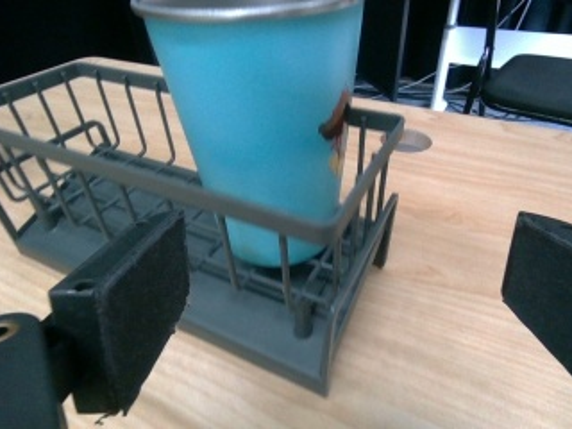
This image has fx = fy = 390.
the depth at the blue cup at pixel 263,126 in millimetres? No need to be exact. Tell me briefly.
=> Around 131 millimetres.
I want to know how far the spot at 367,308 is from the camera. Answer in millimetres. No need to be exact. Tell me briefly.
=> Roughly 219 millimetres from the viewpoint.
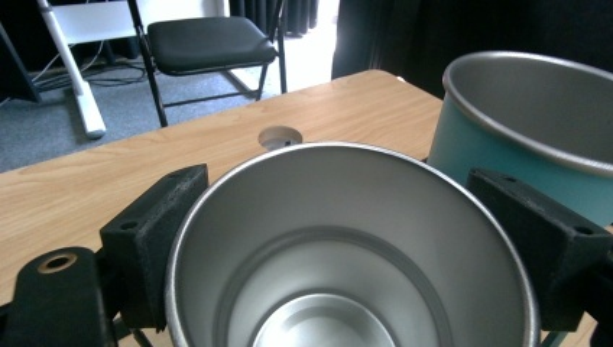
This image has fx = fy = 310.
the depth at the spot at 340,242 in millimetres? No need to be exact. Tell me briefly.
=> Around 101 millimetres.
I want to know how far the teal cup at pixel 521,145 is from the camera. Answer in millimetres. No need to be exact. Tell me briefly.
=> Roughly 96 millimetres from the viewpoint.
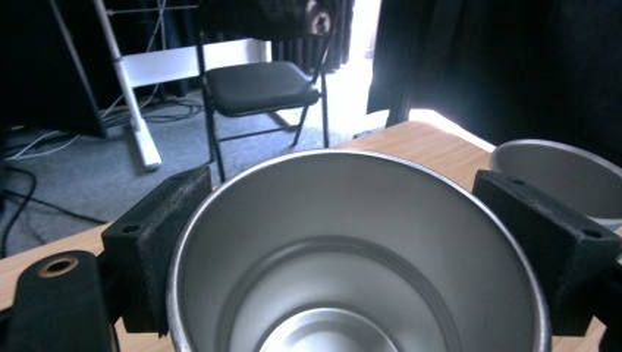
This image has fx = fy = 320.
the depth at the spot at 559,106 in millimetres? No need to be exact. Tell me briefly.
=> Around 1146 millimetres.
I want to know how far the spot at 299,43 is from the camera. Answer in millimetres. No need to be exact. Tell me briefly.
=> Roughly 2096 millimetres from the viewpoint.
